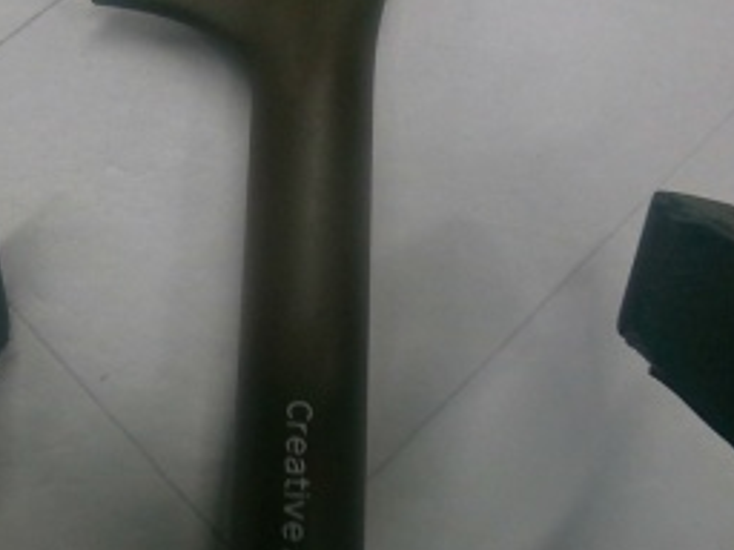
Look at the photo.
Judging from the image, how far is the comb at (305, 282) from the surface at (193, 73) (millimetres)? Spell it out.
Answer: forty-two millimetres
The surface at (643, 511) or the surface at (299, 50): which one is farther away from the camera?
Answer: the surface at (643, 511)
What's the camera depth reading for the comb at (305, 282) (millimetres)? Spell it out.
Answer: eighty-eight millimetres
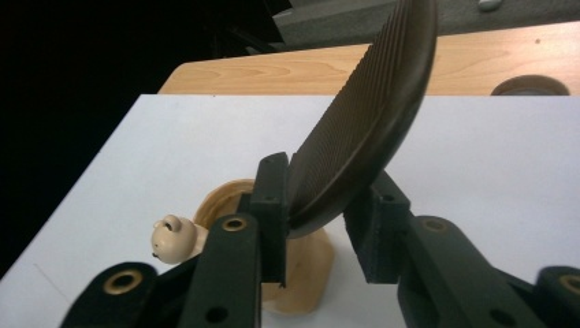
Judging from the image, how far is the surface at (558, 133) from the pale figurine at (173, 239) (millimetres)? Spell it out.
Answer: two hundred fifty millimetres
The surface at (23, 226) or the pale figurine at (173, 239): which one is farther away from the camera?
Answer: the surface at (23, 226)
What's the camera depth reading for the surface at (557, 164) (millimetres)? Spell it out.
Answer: one hundred eighty-five millimetres
